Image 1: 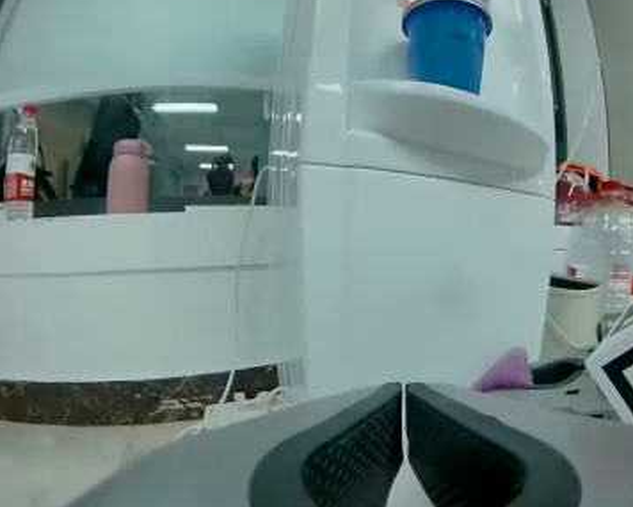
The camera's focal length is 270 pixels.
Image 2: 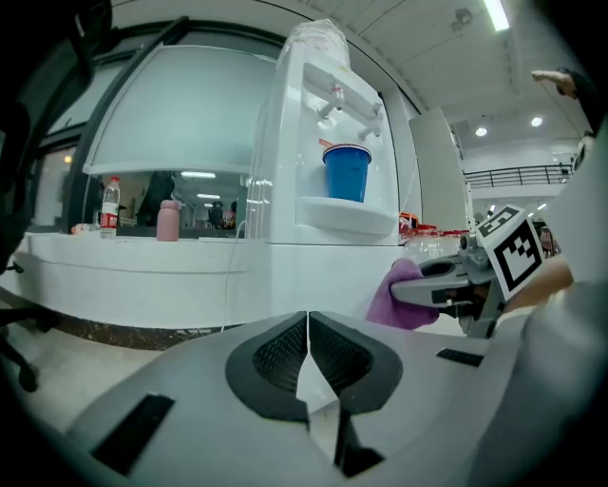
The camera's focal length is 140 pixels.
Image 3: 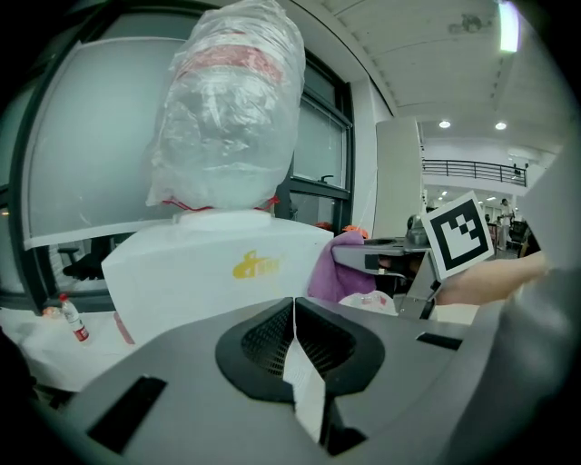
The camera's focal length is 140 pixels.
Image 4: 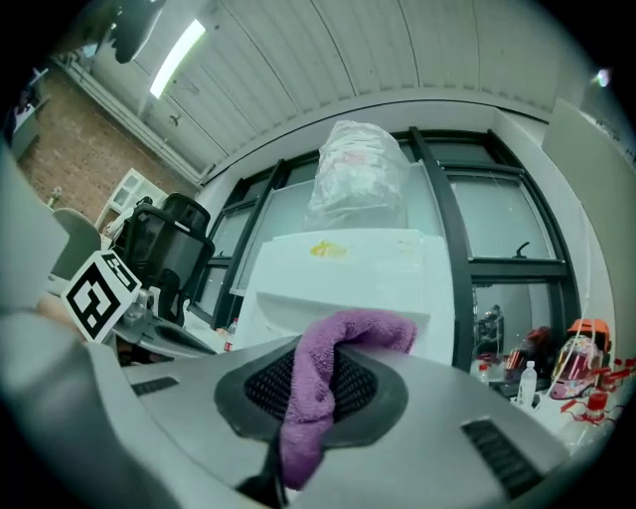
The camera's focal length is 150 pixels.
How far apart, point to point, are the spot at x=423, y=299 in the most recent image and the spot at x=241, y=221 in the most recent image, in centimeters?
196.5 centimetres
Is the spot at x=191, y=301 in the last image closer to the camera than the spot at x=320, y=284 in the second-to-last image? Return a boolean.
False
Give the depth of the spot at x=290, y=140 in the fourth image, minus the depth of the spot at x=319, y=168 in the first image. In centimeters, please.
143.1 centimetres
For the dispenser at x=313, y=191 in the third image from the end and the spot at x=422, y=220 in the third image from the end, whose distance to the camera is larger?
The spot at x=422, y=220 in the third image from the end
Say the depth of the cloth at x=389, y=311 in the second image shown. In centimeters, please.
17.6 centimetres
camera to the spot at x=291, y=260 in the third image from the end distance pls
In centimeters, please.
16.9 centimetres
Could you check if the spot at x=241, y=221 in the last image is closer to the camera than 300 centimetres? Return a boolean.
True
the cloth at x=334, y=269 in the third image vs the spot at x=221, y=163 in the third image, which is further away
The cloth at x=334, y=269 in the third image
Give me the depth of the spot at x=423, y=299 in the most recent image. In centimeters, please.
13.4 centimetres
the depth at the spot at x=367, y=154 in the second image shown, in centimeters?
17.1 centimetres
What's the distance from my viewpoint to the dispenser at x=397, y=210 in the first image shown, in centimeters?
17.7 centimetres
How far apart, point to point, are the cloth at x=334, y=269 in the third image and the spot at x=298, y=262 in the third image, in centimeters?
6.3 centimetres
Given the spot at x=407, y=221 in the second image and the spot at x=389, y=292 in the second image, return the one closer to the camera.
The spot at x=389, y=292 in the second image
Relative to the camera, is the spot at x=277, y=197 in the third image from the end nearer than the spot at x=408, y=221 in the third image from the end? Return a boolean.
True
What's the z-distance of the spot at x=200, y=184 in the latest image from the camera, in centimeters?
243.1 centimetres
